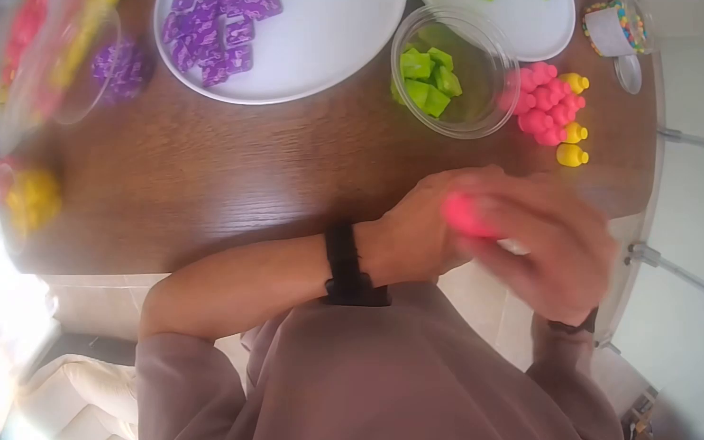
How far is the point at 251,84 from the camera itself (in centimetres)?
20.9

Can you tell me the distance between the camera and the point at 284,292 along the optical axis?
21.7 cm

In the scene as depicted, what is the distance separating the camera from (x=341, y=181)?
0.262m

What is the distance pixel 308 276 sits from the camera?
8.57 inches

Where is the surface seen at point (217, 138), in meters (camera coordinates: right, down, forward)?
(-0.122, -0.072, 0.235)

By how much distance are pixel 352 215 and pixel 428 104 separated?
12.3 cm

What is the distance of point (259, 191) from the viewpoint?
9.94 inches

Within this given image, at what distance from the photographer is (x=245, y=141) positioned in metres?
0.239

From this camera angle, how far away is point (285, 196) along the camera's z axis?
0.845 feet

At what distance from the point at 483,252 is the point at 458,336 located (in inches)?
7.75

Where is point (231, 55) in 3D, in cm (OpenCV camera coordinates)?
(-10.2, -13.4, 19.8)

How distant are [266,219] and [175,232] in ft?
0.326

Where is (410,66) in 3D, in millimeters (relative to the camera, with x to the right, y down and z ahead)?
(46, -123, 209)

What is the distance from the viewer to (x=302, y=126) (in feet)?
0.797

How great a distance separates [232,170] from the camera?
24.5cm
